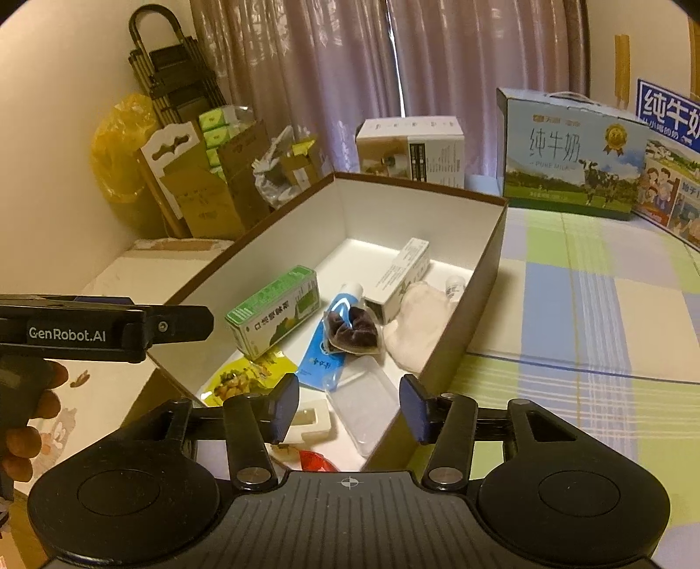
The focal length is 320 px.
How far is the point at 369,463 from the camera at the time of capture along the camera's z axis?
0.493 ft

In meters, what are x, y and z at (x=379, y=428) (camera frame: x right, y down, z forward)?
(0.026, 0.113, 0.277)

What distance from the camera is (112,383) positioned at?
0.69 metres

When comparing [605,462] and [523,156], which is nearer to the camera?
[605,462]

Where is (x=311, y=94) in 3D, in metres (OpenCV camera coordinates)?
(-0.182, -0.990, 1.329)

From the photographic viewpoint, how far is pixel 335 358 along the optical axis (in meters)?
0.33

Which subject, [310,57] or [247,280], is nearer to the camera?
[247,280]

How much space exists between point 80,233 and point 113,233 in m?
0.18

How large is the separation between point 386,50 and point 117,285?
1.46 metres

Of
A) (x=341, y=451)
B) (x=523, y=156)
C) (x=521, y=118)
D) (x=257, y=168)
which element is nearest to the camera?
(x=341, y=451)

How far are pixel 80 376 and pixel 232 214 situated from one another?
29.34 inches

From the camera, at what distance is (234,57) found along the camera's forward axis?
1279 millimetres

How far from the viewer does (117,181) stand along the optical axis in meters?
1.03

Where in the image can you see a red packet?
(315, 460)

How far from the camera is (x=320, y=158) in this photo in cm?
103.2

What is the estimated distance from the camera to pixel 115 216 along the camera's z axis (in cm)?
117.3

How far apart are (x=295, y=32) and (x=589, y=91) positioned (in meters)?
1.29

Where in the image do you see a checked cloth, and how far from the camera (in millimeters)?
(591,307), 325 millimeters

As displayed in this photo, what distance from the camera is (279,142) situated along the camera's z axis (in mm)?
1021
